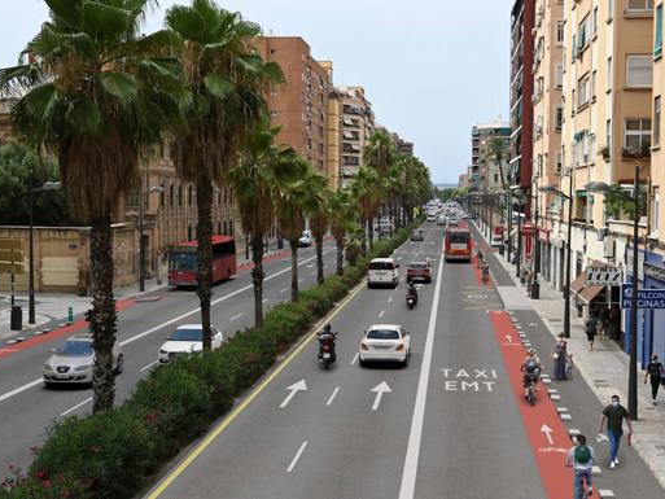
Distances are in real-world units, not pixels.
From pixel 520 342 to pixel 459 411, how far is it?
49.2 feet

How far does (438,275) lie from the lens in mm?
76201

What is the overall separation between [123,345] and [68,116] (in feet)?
70.3

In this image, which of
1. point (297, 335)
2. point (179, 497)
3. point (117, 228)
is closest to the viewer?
point (179, 497)

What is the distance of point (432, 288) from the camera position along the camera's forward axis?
6522 cm

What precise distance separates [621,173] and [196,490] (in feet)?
100

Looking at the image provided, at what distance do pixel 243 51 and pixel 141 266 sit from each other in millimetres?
35801

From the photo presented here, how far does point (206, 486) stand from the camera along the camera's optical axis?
1827cm

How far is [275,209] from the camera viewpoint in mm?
39317

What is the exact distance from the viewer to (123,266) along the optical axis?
64104 millimetres

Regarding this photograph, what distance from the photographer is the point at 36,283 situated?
59.9m

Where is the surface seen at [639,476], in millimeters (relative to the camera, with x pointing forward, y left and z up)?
(19742, -6967, -5144)

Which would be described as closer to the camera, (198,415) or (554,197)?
(198,415)

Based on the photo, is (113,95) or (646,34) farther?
(646,34)

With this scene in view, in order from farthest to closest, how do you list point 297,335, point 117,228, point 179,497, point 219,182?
1. point 117,228
2. point 297,335
3. point 219,182
4. point 179,497

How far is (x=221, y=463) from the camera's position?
65.7ft

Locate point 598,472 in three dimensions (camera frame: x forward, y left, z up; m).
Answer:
(19.92, -6.08, -5.10)

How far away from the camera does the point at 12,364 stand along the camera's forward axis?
1361 inches

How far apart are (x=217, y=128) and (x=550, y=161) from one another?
47.8 metres

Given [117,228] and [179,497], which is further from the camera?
[117,228]

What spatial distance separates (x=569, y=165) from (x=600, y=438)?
3682cm

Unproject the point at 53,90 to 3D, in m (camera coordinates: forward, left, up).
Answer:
(19.25, 6.11, 3.50)

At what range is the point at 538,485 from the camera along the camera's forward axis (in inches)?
734
